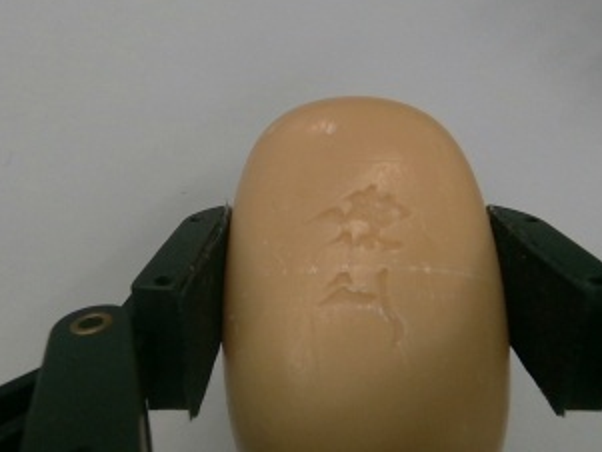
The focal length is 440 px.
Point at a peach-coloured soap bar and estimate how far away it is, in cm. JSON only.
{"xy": [367, 345], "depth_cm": 7.1}
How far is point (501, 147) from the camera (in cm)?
19.3
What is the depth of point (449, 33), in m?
0.229
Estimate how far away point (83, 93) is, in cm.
20.8
